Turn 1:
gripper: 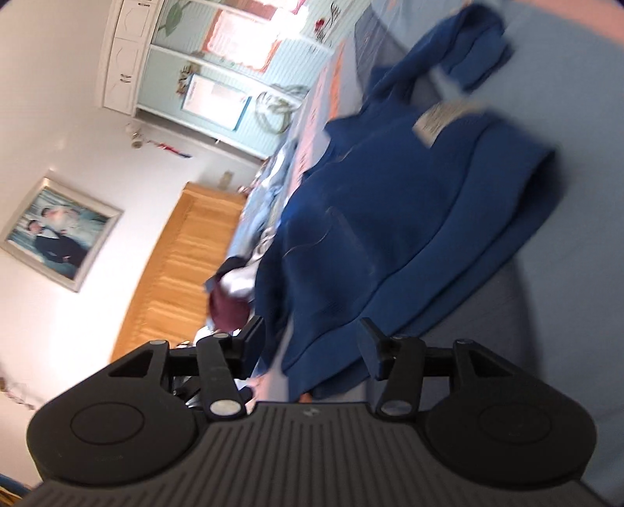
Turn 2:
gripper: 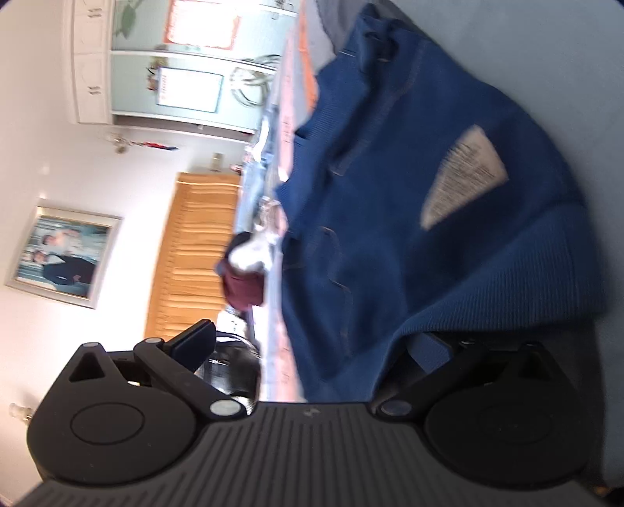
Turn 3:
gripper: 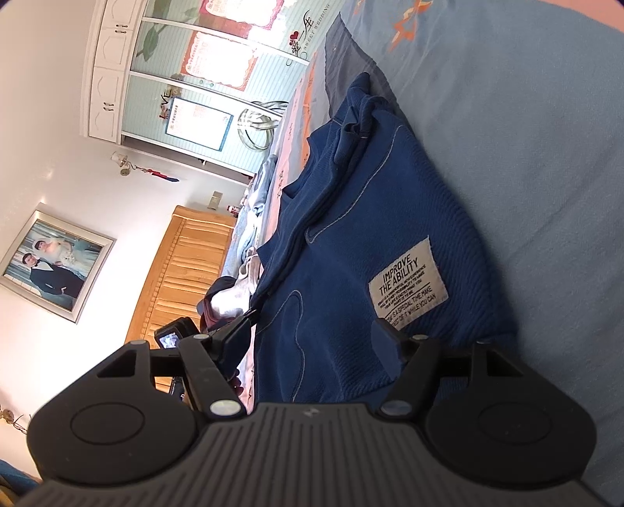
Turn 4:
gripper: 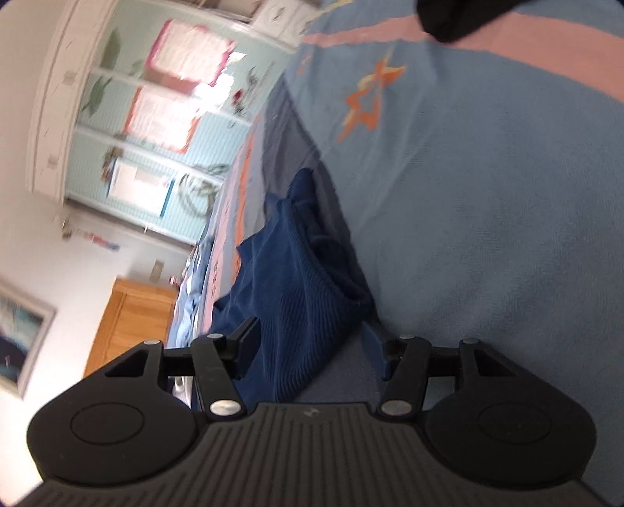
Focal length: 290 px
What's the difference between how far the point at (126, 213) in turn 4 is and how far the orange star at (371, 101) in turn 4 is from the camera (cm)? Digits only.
210.5

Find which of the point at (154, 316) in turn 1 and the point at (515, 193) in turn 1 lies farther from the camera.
point at (154, 316) in turn 1

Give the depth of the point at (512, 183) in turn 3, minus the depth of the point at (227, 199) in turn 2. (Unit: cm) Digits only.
-193.1

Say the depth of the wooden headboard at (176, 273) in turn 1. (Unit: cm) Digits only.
174.3

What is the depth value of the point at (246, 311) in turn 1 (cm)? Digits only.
76.1

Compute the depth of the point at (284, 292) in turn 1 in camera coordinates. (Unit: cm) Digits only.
49.8

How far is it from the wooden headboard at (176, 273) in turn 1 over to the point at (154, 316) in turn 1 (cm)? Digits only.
32.7

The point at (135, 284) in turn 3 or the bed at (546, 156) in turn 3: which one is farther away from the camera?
point at (135, 284) in turn 3

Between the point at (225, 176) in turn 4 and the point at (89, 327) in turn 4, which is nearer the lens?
point at (89, 327) in turn 4

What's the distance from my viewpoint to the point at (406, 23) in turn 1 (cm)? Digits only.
45.1

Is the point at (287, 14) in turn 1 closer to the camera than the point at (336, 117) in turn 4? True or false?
False.

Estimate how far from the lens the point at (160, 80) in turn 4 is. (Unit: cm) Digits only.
177.9

